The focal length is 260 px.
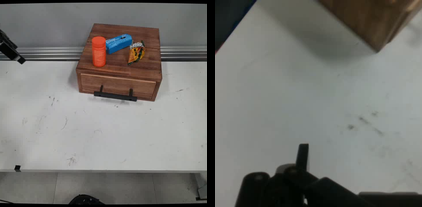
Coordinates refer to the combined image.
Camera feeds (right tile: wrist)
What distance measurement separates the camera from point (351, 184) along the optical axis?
0.420m

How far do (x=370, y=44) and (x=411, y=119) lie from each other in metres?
0.145

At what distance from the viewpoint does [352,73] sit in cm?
45.2

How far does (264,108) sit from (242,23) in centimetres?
16.0

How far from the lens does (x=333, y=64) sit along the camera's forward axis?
0.456 meters

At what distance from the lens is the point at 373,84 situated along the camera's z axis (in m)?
0.448

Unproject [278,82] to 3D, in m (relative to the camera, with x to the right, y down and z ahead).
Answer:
(-0.070, -0.036, 0.452)

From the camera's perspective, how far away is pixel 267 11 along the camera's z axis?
47.5 cm

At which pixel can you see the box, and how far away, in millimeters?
[375,17], 388 millimeters

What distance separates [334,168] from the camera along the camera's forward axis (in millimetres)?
424

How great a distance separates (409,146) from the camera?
1.404ft

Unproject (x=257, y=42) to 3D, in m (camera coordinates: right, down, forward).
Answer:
(-0.107, -0.109, 0.465)

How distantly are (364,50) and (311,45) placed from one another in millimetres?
92

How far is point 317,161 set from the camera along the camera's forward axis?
427 mm

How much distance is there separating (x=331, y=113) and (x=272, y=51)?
5.90 inches
